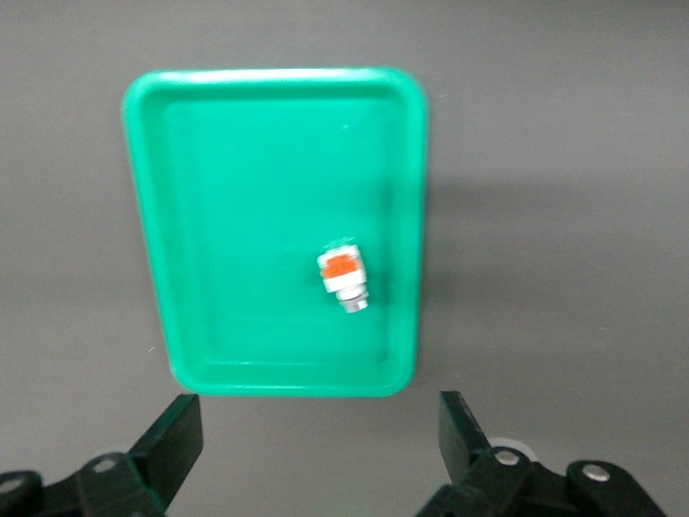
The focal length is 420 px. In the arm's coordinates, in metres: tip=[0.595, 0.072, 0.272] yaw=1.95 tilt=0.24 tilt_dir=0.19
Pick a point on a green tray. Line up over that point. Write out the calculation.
Green tray: at (266, 167)
Where the gripper would land: (349, 238)
Offset right in the picture ≈ -0.079 m
Offset up in the picture ≈ 0.072 m
Picture right, in the arm's axes = (cos(yaw), sin(yaw)) = (cos(1.95), sin(1.95)) = (-0.370, 0.929)
Picture up, in the arm's axes = (-sin(yaw), cos(yaw)) = (-0.929, -0.370)
Move = offset right · picture right + offset up · picture up = -0.079 · (-0.370, 0.929) + 0.072 · (-0.929, -0.370) = (-0.038, -0.100) m
Target = tip + move = (0.595, 0.072) + (-0.038, -0.100) = (0.557, -0.028) m
Length of the move = √((-0.038)² + (-0.100)²) = 0.107 m
Lined up to begin with (within 0.02 m)? 0.107 ≥ 0.02, so no
